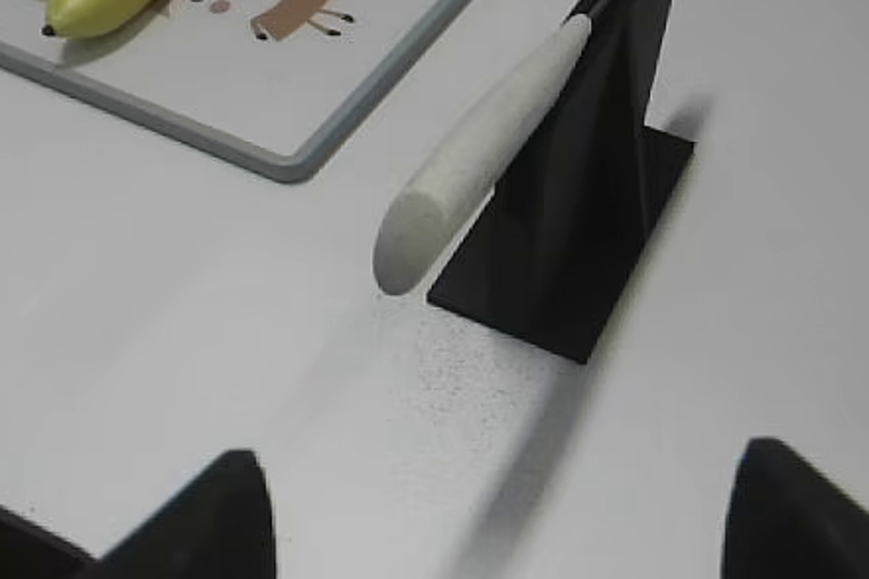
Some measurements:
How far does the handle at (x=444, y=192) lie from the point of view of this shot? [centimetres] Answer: 27.3 centimetres
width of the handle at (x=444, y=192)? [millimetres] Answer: 19 millimetres
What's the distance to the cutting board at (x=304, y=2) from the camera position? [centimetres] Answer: 55.1 centimetres
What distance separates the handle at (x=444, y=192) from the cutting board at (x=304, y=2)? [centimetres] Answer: 32.9 centimetres
